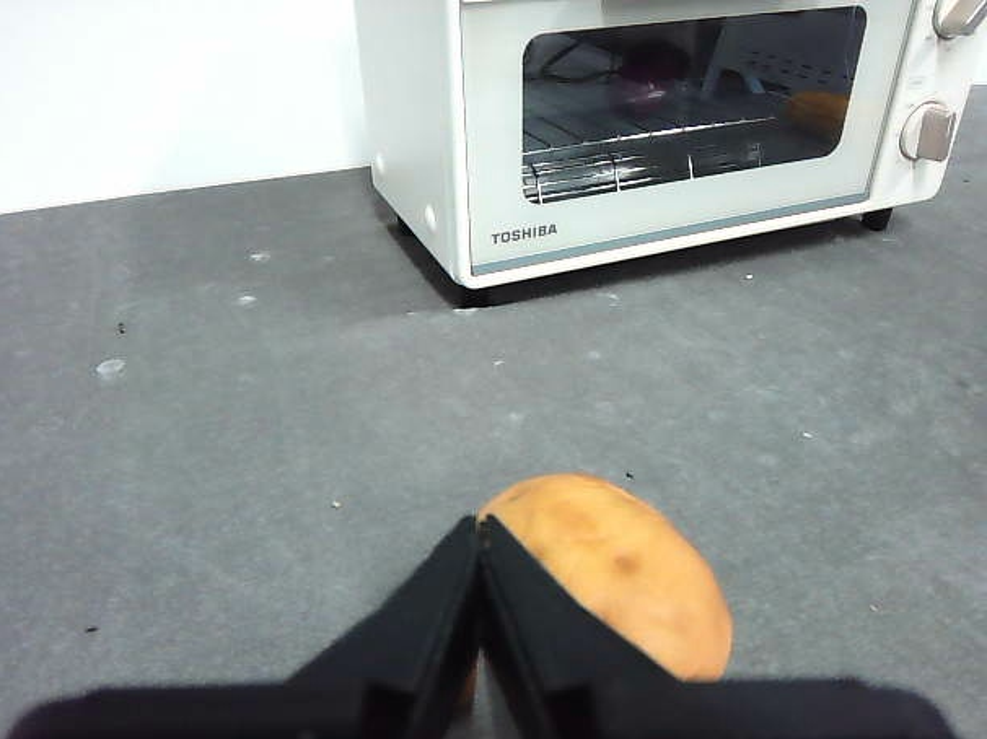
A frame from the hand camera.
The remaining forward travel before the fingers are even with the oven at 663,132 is 0.36 m.
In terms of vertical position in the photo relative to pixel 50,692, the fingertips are further up.
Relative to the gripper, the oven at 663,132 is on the right.
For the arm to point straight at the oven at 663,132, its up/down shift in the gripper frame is 0.06 m up.
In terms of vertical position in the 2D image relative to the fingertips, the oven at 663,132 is further up.
